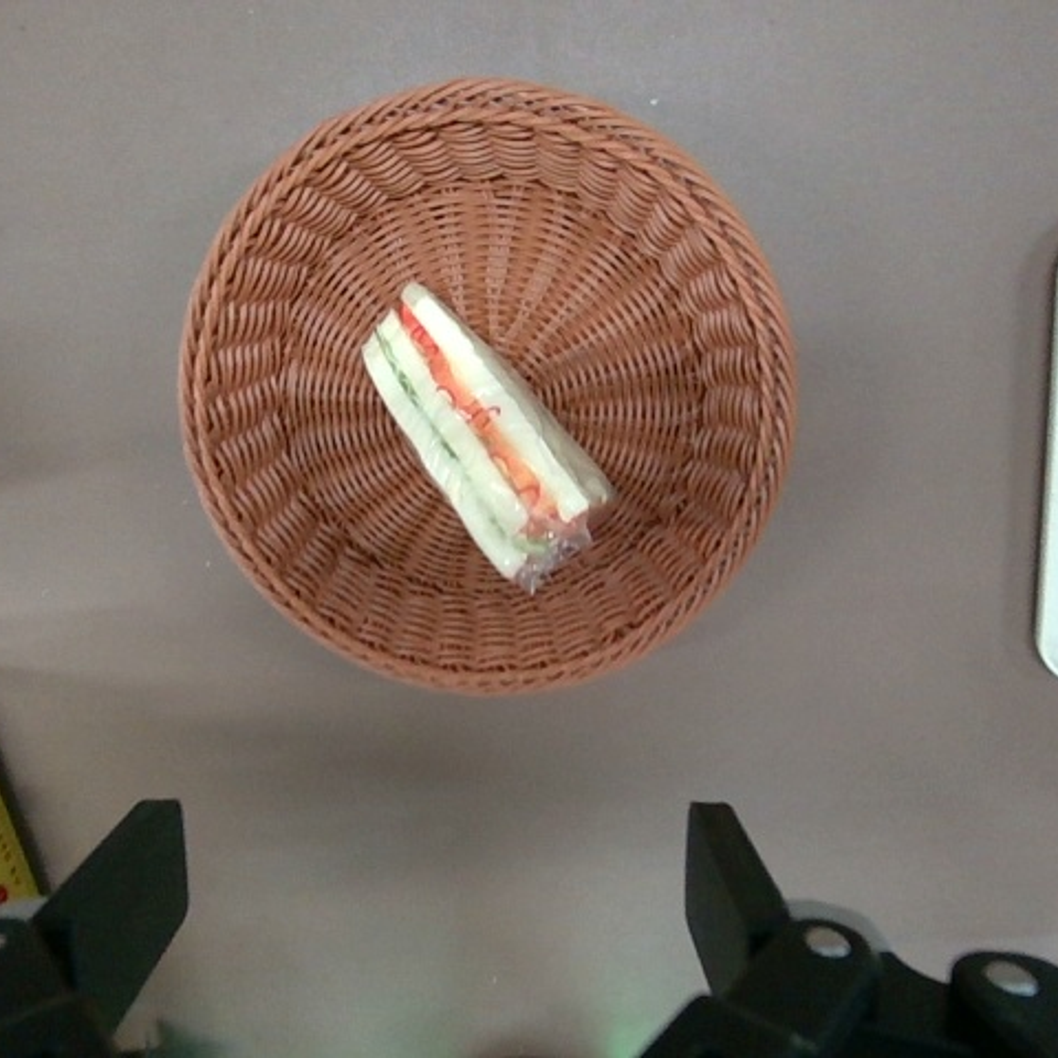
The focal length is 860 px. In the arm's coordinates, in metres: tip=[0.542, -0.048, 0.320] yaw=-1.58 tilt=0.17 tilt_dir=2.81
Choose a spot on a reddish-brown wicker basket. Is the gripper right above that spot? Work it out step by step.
Reddish-brown wicker basket: at (567, 230)
Spot straight below the gripper: (498, 515)
Offset right in the image ≈ 0.029 m
Offset up in the image ≈ 0.112 m
Image right, in the arm's axes = (cos(yaw), sin(yaw)) = (cos(-1.58), sin(-1.58)) = (-0.009, -1.000)
Image up, in the arm's axes = (-sin(yaw), cos(yaw)) = (1.000, -0.009)
Move = offset right · image right + offset up · image up = 0.029 · (-0.009, -1.000) + 0.112 · (1.000, -0.009) = (0.112, -0.030) m
Goal = tip + move = (0.542, -0.048) + (0.112, -0.030) = (0.654, -0.078) m
Distance to move = √(0.112² + (-0.030)²) = 0.116 m
Lined up (within 0.02 m)? 0.116 ≥ 0.02, so no
